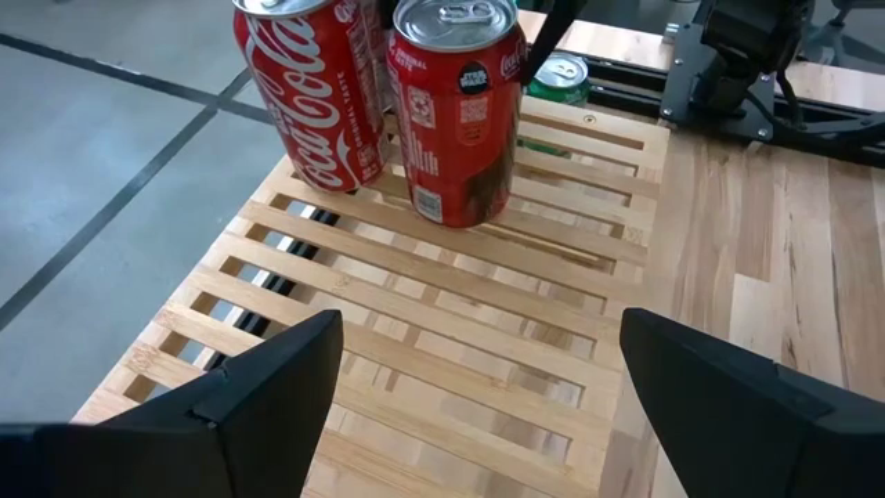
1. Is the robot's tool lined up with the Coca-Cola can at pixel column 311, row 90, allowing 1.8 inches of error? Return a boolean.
False
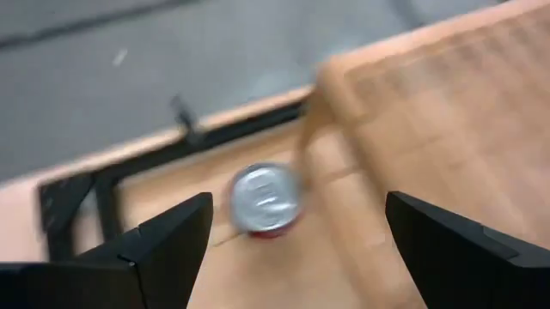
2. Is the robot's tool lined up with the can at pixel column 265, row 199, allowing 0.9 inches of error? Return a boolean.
False
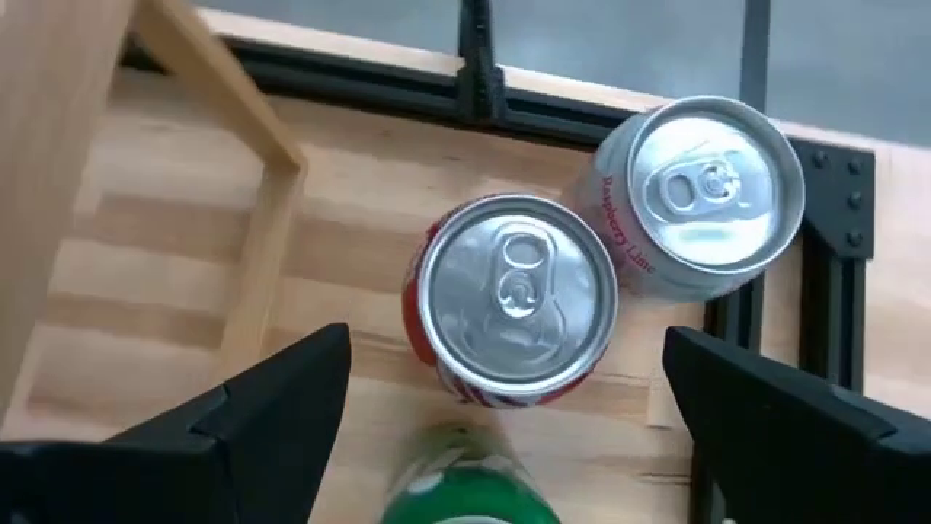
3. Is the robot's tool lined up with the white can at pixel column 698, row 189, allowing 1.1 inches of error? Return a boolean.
False
